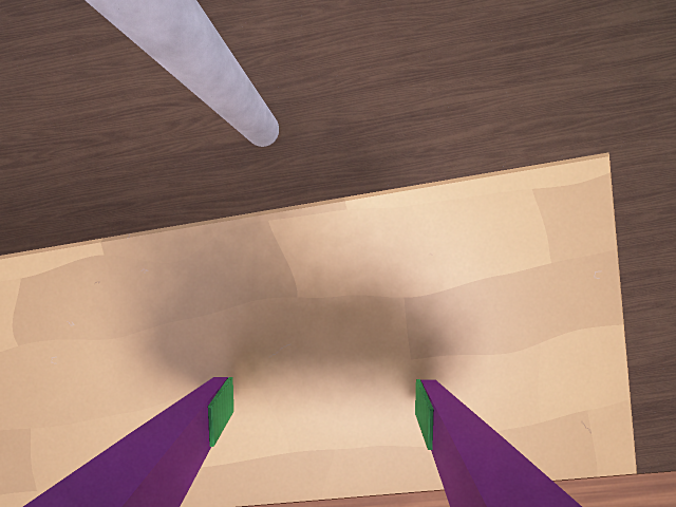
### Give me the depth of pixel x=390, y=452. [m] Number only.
0.173

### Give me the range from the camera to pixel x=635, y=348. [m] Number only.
0.917

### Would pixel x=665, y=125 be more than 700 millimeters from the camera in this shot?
Yes

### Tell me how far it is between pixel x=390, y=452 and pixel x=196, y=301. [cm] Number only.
12.7

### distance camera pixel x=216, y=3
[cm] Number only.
84.9

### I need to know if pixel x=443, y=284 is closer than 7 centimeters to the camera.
No

